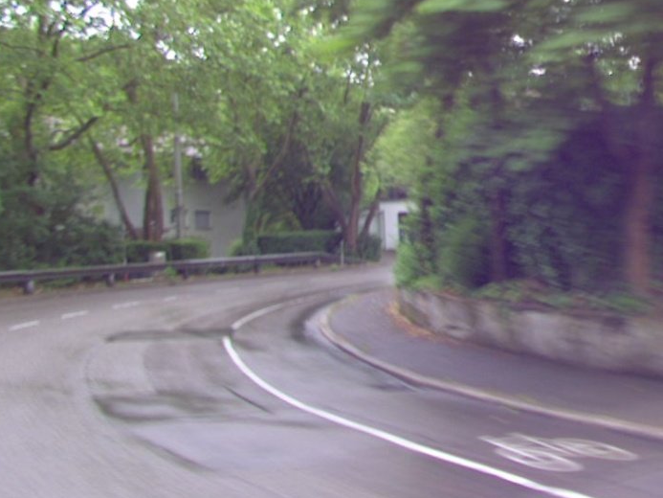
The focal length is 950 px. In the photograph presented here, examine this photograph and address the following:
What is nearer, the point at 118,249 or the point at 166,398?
the point at 166,398

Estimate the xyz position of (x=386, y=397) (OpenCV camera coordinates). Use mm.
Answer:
(660, 1688, 11224)

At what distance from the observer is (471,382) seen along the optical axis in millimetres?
11346

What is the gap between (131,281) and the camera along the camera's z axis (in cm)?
4079

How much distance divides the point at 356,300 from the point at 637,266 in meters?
14.3

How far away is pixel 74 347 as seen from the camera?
17880 millimetres

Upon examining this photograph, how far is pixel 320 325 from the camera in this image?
19.7 meters

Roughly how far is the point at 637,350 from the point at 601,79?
318 cm

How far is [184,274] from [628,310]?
3001 cm

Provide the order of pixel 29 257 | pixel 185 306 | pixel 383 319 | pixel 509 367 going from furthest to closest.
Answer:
pixel 29 257 → pixel 185 306 → pixel 383 319 → pixel 509 367

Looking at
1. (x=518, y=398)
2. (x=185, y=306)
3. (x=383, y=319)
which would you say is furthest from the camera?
(x=185, y=306)

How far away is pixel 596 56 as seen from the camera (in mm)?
10256

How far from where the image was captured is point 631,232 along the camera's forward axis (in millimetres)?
11526

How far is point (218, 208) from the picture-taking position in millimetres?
63635

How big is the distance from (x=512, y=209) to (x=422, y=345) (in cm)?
260

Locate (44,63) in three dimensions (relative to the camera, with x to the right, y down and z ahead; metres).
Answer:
(-9.40, -6.09, 35.41)

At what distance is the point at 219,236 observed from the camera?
2501 inches

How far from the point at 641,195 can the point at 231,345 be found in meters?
8.65

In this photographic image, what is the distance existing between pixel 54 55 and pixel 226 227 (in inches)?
1019

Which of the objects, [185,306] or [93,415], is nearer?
[93,415]

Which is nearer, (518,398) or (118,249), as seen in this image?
(518,398)

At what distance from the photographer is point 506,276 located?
14.5m

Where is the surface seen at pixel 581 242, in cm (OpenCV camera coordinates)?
(330, -9, 1234)
